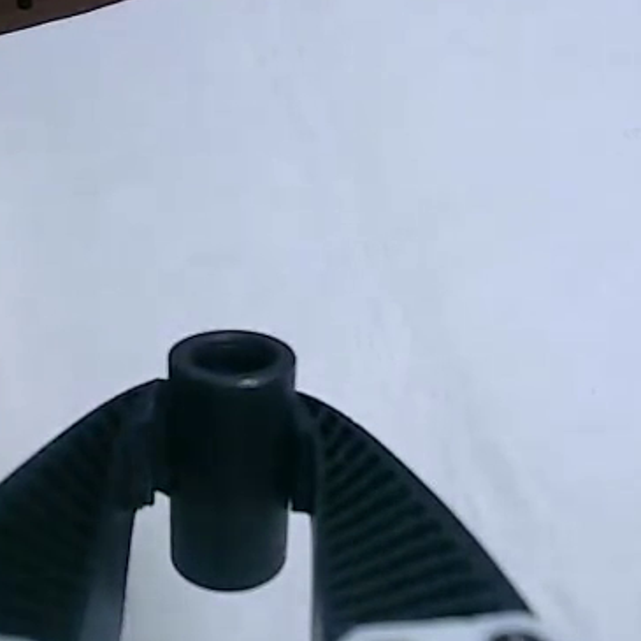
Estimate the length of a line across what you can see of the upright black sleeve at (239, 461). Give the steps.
Actual size ≈ 4.3 cm
Edges: (233, 591), (246, 330)
Size in pixels = √((246 − 233)² + (591 − 330)²) = 261 px
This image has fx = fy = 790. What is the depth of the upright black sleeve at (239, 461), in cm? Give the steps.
Distance = focal length × actual size ÷ size in pixels = 790 × 4.3 ÷ 261 = 13.0 cm
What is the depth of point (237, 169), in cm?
27.5
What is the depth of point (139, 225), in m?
0.268
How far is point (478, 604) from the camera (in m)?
0.085
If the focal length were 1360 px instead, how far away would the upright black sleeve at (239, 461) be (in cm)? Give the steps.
Distance = focal length × actual size ÷ size in pixels = 1360 × 4.3 ÷ 261 = 22.4 cm
